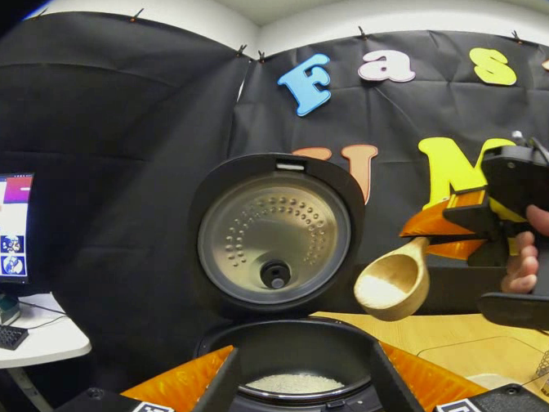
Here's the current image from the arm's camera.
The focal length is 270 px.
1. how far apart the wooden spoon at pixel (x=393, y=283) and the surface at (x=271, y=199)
about 0.167 metres
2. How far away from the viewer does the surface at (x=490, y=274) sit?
about 0.528 metres
